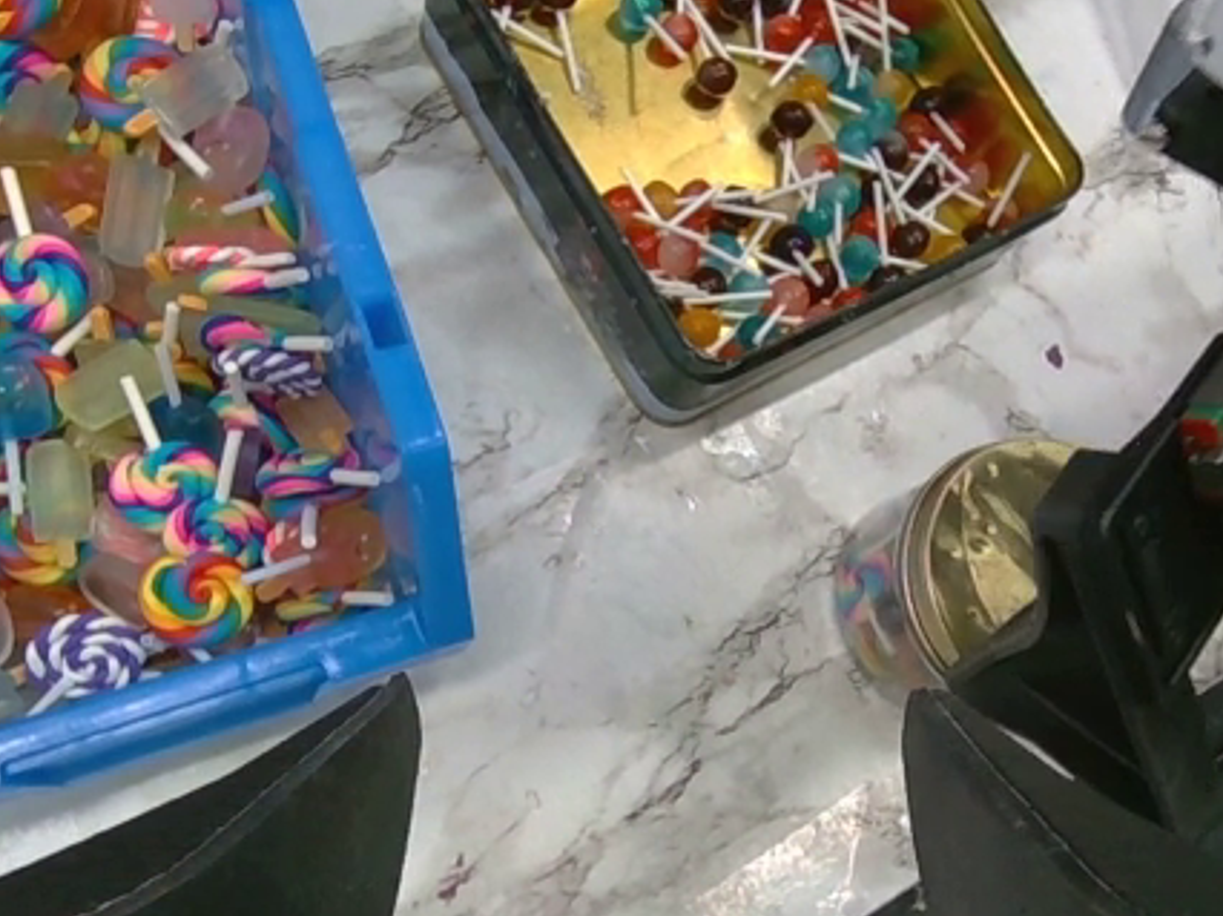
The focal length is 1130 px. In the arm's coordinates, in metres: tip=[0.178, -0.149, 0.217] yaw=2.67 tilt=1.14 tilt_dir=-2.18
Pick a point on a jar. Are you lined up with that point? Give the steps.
Jar: at (871, 601)
Going straight down, the gripper lands at: (494, 790)
Error right in the image ~ 0.114 m
Error up in the image ~ 0.059 m
Image right, in the arm's axes = (cos(yaw), sin(yaw)) = (cos(2.67), sin(2.67)) = (-0.891, 0.454)
Image up, in the arm's axes = (-sin(yaw), cos(yaw)) = (-0.454, -0.891)
Move = error right * image right + error up * image up = 0.114 * (-0.891, 0.454) + 0.059 * (-0.454, -0.891) = (-0.128, -0.001) m
Goal = tip + move = (0.178, -0.149) + (-0.128, -0.001) = (0.050, -0.150) m
Distance to move = sqrt((-0.128)**2 + (-0.001)**2) = 0.128 m
Lined up (within 0.02 m)? 0.128 >= 0.02, so no
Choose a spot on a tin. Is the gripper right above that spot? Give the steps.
Tin: at (615, 360)
Going straight down, the gripper lands at: (494, 790)
Error right in the image ~ 0.033 m
Error up in the image ~ 0.140 m
Image right, in the arm's axes = (cos(yaw), sin(yaw)) = (cos(2.67), sin(2.67)) = (-0.891, 0.454)
Image up, in the arm's axes = (-sin(yaw), cos(yaw)) = (-0.454, -0.891)
Move = error right * image right + error up * image up = 0.033 * (-0.891, 0.454) + 0.140 * (-0.454, -0.891) = (-0.093, -0.110) m
Goal = tip + move = (0.178, -0.149) + (-0.093, -0.110) = (0.085, -0.259) m
Distance to move = sqrt((-0.093)**2 + (-0.110)**2) = 0.144 m
Lined up (within 0.02 m)? 0.144 >= 0.02, so no
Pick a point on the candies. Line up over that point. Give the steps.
Candies: at (67, 354)
Going straight down, the gripper lands at: (494, 790)
Error right in the image ~ -0.119 m
Error up in the image ~ 0.106 m
Image right, in the arm's axes = (cos(yaw), sin(yaw)) = (cos(2.67), sin(2.67)) = (-0.891, 0.454)
Image up, in the arm's axes = (-sin(yaw), cos(yaw)) = (-0.454, -0.891)
Move = error right * image right + error up * image up = -0.119 * (-0.891, 0.454) + 0.106 * (-0.454, -0.891) = (0.058, -0.148) m
Goal = tip + move = (0.178, -0.149) + (0.058, -0.148) = (0.236, -0.297) m
Distance to move = sqrt(0.058**2 + (-0.148)**2) = 0.159 m
Lined up before moving (within 0.02 m)? 0.159 >= 0.02, so no
